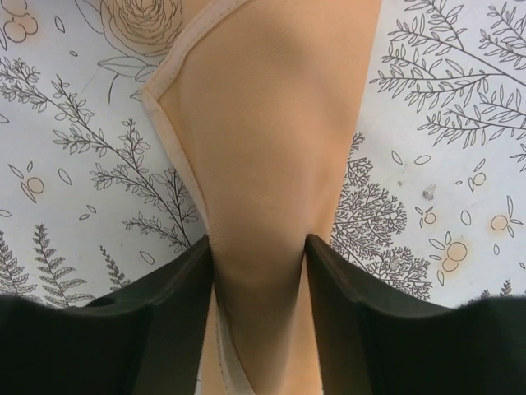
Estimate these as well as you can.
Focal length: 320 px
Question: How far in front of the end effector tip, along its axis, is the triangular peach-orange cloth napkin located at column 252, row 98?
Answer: Roughly 0.7 inches ahead of the tips.

